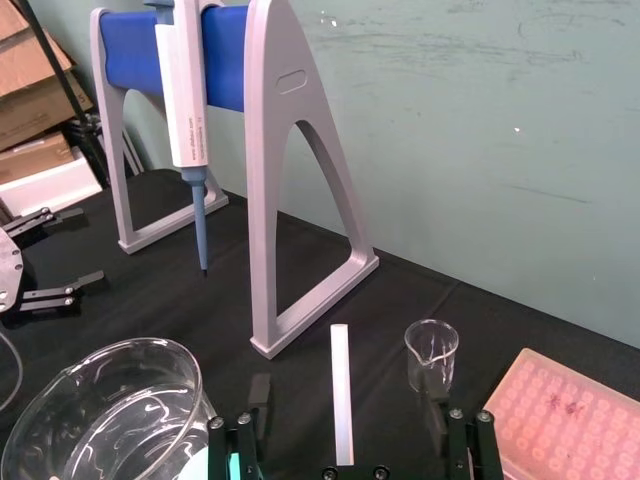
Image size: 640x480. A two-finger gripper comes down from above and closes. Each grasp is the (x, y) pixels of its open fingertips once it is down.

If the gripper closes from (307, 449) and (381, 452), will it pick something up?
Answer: Yes

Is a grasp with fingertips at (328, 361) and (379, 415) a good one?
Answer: Yes

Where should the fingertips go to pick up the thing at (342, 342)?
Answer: [[298, 386], [392, 384]]

